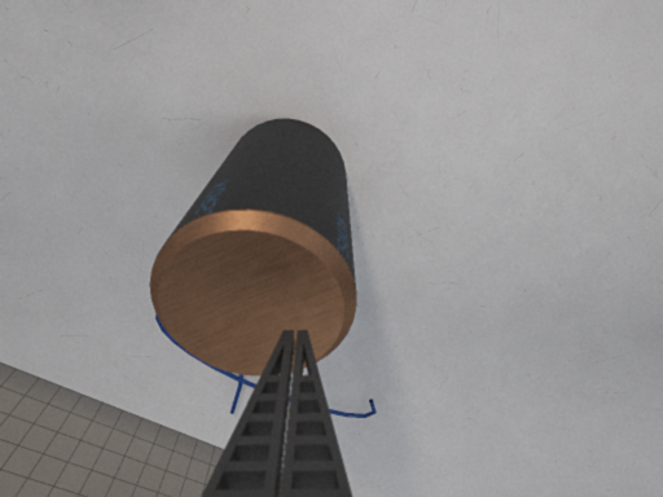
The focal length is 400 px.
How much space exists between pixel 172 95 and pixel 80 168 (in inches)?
2.85

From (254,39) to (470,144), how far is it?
0.411 ft

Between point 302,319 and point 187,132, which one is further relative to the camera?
point 187,132

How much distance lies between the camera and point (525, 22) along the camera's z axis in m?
0.193

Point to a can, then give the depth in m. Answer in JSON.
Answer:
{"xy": [262, 253], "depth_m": 0.116}

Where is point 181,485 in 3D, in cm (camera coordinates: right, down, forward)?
(-21.0, 33.3, 56.6)

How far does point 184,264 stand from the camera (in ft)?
0.387

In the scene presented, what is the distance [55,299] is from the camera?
27.8cm

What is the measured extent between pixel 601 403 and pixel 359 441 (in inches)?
7.99

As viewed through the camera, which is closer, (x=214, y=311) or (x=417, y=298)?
(x=214, y=311)

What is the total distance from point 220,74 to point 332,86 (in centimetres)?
5.7

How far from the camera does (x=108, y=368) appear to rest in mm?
311

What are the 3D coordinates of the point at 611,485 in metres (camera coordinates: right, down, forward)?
(0.271, 0.230, 0.391)

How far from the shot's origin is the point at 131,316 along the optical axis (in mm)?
285

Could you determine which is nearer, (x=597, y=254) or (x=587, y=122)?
(x=587, y=122)

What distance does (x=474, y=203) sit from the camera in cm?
24.1

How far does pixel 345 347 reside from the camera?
30.0 centimetres

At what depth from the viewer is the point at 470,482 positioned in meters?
0.388
